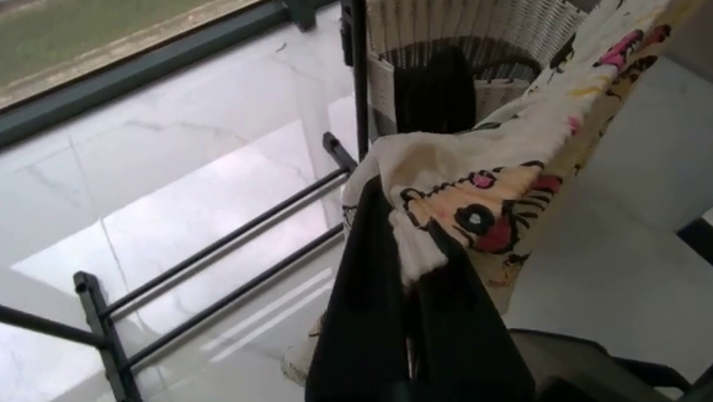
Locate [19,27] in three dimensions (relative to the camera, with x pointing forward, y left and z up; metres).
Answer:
(1.043, 0.890, 0.457)

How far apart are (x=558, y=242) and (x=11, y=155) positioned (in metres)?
1.543

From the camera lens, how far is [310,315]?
3.084ft

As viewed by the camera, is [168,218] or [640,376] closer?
[640,376]

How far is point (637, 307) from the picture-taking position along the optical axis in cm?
94.0

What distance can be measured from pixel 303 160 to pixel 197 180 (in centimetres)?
29.8

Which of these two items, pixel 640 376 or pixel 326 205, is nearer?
pixel 640 376

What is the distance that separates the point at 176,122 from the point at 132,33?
0.307m

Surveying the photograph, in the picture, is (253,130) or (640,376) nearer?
(640,376)

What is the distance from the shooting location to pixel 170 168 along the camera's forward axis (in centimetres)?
113.2

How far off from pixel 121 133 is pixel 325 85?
632 mm

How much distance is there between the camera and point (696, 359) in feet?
2.871

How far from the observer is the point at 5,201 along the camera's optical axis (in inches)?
42.52

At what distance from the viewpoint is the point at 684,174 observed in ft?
3.673

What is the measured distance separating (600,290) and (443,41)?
2.331 feet

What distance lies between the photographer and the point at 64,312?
0.939m

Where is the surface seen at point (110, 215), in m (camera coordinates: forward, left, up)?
(1.062, 0.658, -0.038)

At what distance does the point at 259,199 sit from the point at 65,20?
72.9cm

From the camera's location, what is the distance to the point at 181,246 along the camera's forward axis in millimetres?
1019

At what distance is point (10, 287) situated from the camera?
96.6 cm

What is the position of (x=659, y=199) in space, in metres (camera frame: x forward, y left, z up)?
(1.084, -0.828, 0.005)
